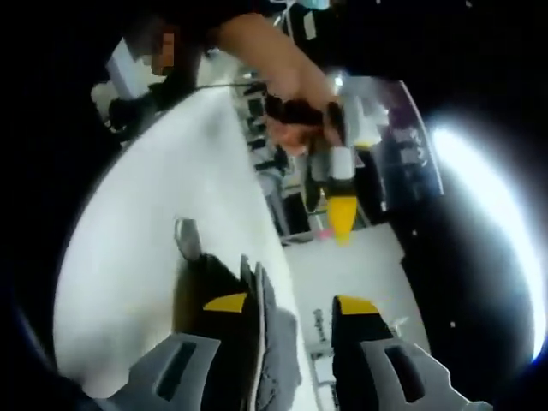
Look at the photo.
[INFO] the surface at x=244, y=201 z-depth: 365 mm
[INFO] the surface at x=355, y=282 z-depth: 2854 mm
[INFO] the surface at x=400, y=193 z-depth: 618 mm
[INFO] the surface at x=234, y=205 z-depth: 286 mm
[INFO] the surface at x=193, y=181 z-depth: 160 mm
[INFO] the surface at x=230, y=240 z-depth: 232 mm
